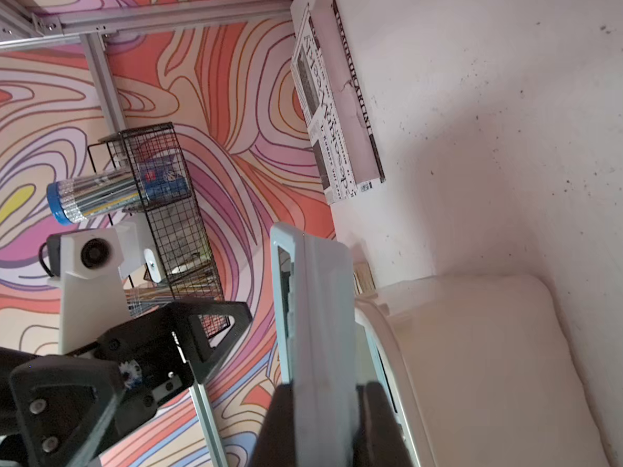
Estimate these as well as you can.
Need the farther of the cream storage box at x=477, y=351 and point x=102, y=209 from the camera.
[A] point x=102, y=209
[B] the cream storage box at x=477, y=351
[A]
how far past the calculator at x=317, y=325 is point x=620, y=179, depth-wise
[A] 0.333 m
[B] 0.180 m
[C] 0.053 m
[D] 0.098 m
[D]
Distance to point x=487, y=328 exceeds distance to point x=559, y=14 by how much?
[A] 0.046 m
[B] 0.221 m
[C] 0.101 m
[A]
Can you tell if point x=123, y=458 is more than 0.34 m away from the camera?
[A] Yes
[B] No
[A]
